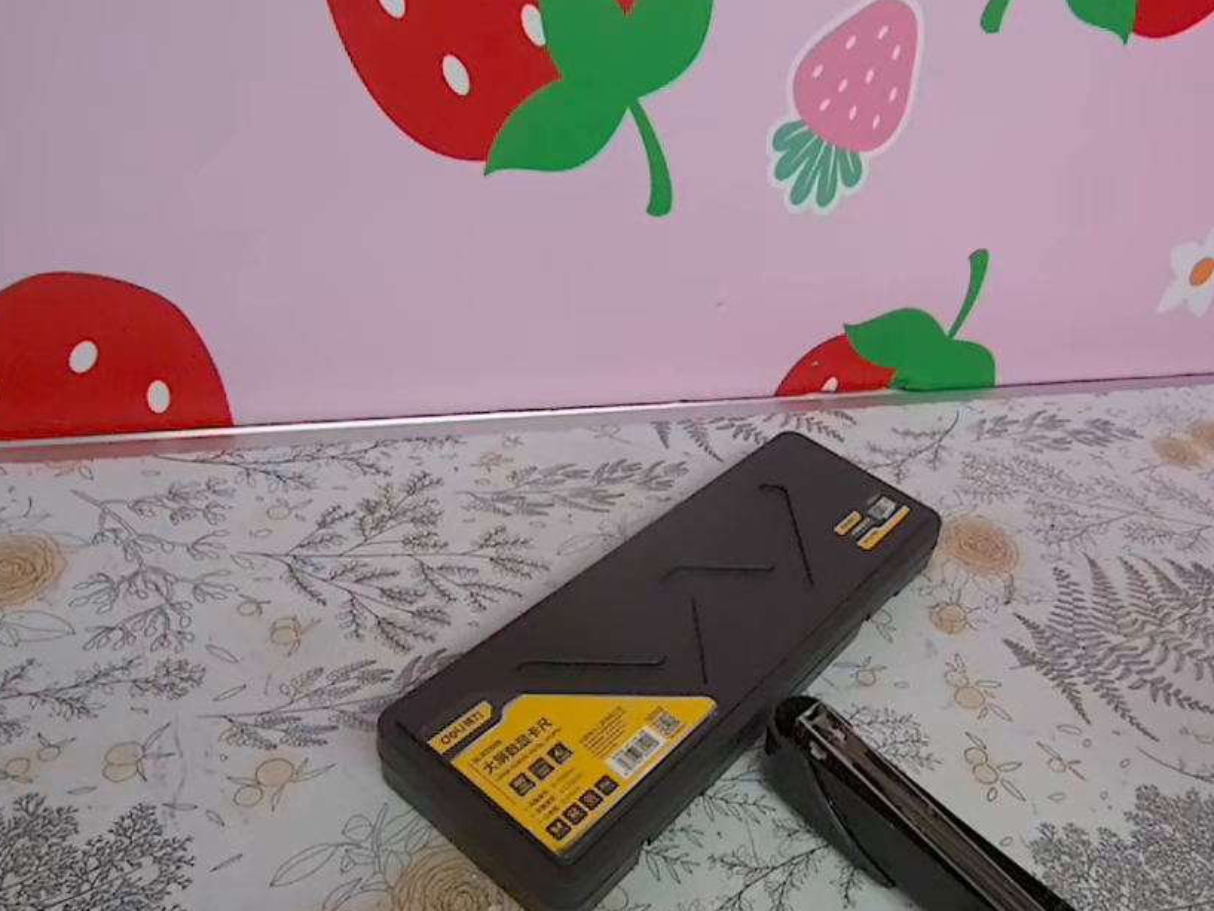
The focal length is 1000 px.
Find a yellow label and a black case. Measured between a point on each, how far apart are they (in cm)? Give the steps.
Yellow label: pixel (562, 752), depth ≈ 32.4 cm
Black case: pixel (751, 578), depth ≈ 39.9 cm
Gap across the image ≈ 8.2 cm
Depth gap = 39.9 - 32.4 = 7.5 cm
Distance = √(gap across the image² + depth gap²) = √(8.2² + 7.5²) = 11.1 cm
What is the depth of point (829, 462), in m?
0.466
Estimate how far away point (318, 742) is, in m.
0.344
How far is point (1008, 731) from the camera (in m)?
0.398
